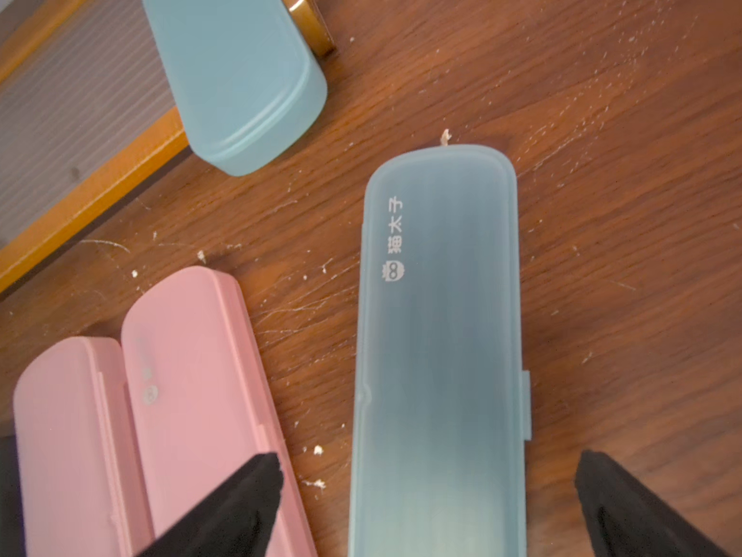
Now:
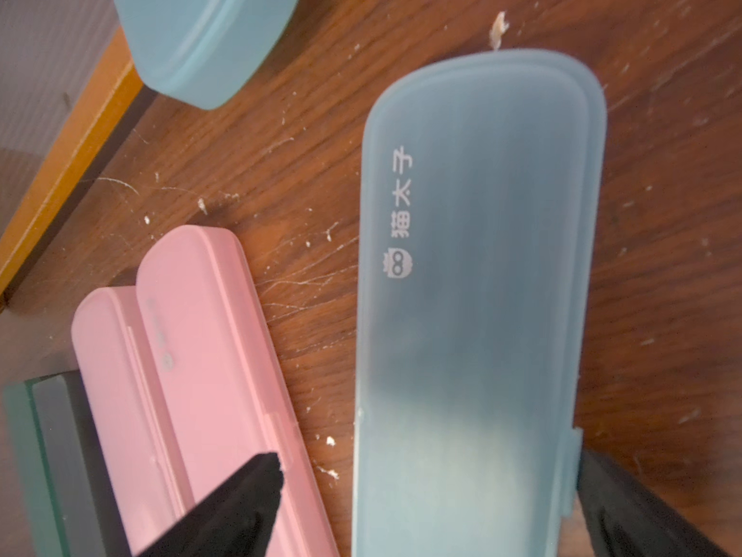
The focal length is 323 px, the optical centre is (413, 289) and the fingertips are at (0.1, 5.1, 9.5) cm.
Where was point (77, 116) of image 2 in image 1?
[89, 185]
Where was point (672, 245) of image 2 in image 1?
[558, 251]
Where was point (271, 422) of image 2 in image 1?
[263, 432]
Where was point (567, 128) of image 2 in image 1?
[496, 188]
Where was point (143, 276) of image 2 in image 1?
[132, 317]
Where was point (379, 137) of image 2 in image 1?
[378, 192]
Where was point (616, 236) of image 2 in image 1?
[527, 249]
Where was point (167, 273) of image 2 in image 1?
[169, 307]
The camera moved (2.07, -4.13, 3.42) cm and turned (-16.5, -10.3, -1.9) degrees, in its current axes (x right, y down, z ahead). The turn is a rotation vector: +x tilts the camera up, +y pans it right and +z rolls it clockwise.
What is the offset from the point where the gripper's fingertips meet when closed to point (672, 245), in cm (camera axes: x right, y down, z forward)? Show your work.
Same point in image 1: (558, 251)
Lens distortion: small
Without the rotation = (558, 251) rotated by (16.5, 10.3, 1.9) degrees = (655, 147)
Shift in y = 147 - 245 = -98 px
Pixels from centre = 147 - 289 = -142 px
Depth = (focal length * move down - pixels from centre * move ahead) / shift = (323 * (-4.13) - (-142) * 3.42) / (-98) = (-1333.99 - (-485.64)) / (-98) = -848.35 / (-98) = 8.7 cm
Right of the camera = (x - centre x) * depth / focal length = (672 - 413) * 8.7 / 323 = 7.0 cm
Down from the camera = (y - centre y) * depth / focal length = (245 - 289) * 8.7 / 323 = -1.2 cm
From the fingertips = (right, down, depth) - fingertips = (7.0, -1.2, 8.7) - (0.1, 5.1, 9.5) = (6.9, -6.3, -0.8) cm
If I closed now, would that point be between the fingertips? no
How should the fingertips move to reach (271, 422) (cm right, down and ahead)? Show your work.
Same point in image 1: (263, 432)
Lens distortion: small
Without the rotation = (263, 432) rotated by (16.5, 10.3, 1.9) degrees = (335, 322)
Shift in y = 322 - 422 = -100 px
Pixels from centre = 322 - 289 = 33 px
Depth = (focal length * move down - pixels from centre * move ahead) / shift = (323 * (-4.13) - 33 * 3.42) / (-100) = (-1333.99 - 112.86) / (-100) = -1446.85 / (-100) = 14.5 cm
Right of the camera ~ -6.4 cm
Down from the camera ~ 5.6 cm
From the fingertips = (right, down, depth) - fingertips = (-6.4, 5.6, 14.5) - (0.1, 5.1, 9.5) = (-6.5, 0.5, 5.0) cm
If I closed now, would that point be between the fingertips? no
